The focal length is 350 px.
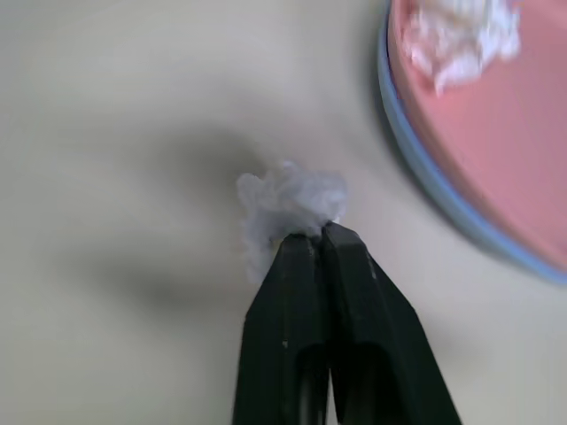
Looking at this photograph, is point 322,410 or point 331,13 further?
point 331,13

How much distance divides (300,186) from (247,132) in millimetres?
71

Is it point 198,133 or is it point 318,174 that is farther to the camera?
point 198,133

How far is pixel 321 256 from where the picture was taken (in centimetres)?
8.0

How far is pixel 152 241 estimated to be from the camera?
0.128 metres

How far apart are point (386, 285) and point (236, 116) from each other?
0.114 m

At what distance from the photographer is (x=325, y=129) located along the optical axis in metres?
0.163

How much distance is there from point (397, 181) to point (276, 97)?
0.222 ft

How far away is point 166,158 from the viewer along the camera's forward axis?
14.2 centimetres

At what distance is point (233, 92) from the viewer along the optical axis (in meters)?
0.161

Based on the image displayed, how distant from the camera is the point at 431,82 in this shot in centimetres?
16.7

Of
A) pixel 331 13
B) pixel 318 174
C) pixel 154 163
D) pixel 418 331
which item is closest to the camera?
pixel 418 331

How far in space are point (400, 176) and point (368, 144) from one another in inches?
0.82

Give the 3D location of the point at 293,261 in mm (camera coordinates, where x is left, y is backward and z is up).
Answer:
(-3, -71, -10)

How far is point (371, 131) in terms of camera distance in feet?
0.544

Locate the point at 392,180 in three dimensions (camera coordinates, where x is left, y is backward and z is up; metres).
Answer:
(-0.051, -0.157, 0.014)

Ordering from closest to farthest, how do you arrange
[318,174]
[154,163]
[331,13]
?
[318,174], [154,163], [331,13]

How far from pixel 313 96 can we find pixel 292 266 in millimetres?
120

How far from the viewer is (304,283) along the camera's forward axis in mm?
65

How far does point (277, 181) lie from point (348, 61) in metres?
0.111

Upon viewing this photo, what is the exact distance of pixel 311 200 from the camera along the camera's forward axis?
3.55 inches

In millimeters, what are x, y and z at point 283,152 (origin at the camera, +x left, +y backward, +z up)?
(-2, -154, 26)

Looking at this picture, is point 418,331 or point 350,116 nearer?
point 418,331
